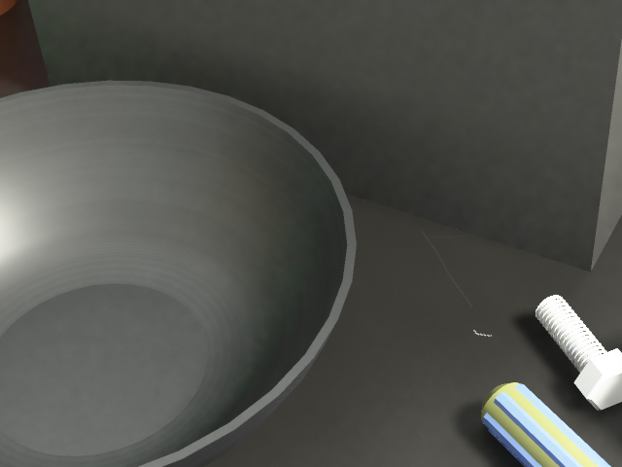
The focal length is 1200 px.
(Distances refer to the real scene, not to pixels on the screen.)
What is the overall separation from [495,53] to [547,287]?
94 millimetres

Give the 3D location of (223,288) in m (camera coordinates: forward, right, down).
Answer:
(0.448, -0.033, 0.021)

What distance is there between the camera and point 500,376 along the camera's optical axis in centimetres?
41.9

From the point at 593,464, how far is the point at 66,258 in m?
0.22

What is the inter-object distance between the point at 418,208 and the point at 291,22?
0.09 m

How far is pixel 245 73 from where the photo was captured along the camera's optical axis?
0.48 metres

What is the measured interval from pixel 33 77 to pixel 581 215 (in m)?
0.28

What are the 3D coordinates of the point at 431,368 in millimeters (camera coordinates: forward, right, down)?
(424, 43, 48)

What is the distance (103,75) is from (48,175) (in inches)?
3.01

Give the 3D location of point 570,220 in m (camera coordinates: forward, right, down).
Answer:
(0.442, 0.096, -0.005)

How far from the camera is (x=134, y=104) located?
0.46 meters

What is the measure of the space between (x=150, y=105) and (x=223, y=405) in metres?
0.12

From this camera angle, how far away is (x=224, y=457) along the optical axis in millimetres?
402

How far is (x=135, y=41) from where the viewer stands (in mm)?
502

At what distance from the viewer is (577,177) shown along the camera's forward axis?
427mm

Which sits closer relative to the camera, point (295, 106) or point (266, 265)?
point (266, 265)

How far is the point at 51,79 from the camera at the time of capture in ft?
1.80

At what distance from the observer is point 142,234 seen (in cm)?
46.7

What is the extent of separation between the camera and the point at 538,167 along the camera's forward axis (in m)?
0.43
